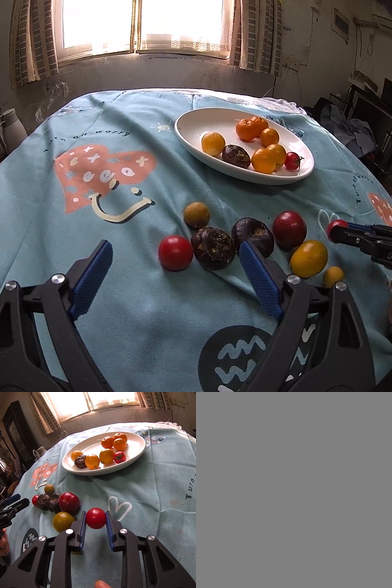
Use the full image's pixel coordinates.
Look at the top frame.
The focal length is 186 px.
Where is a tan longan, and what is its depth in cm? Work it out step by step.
Location: (196, 214)
Endpoints: (184, 221), (209, 209)
Span in pixels = √((209 − 184)² + (221 − 209)²) = 28 px
Actual span ≈ 2.8 cm
Depth = focal length × actual span / span in pixels = 186 × 2.8 / 28 = 18.6 cm
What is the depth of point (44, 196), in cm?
19.4
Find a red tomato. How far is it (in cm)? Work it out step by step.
Location: (175, 252)
Endpoints: (157, 253), (193, 253)
Span in pixels = 193 − 157 = 36 px
Actual span ≈ 3.0 cm
Depth = focal length × actual span / span in pixels = 186 × 3.0 / 36 = 15.5 cm
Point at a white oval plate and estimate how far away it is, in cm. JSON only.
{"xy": [196, 120], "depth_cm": 35.4}
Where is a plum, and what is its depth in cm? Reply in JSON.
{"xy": [289, 229], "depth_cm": 15.9}
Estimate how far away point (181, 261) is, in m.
0.146
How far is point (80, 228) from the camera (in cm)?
17.3
